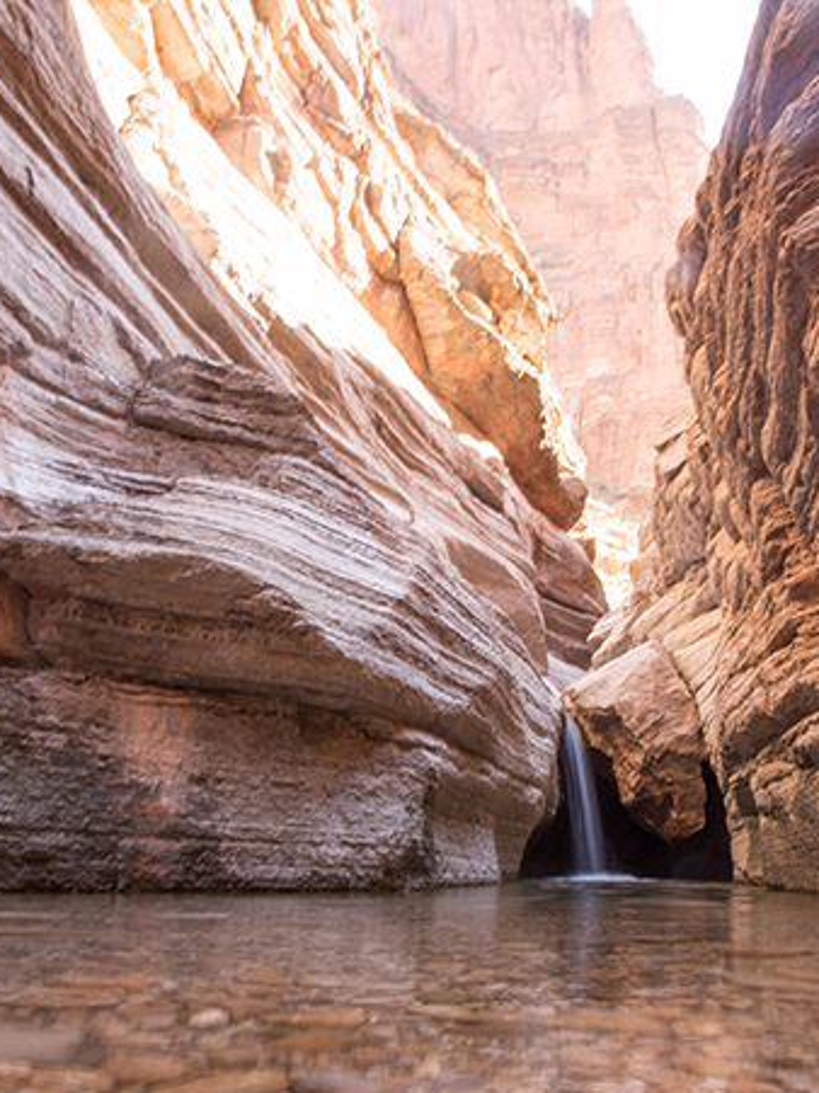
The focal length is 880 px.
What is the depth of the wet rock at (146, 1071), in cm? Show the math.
Endpoints: (103, 1069), (191, 1069)
Actual span: about 15.3 cm
Apparent span = 191 - 103 = 88 px
Distance = focal length * actual span / apparent span = 880 * 15.3 / 88 = 153.0 cm
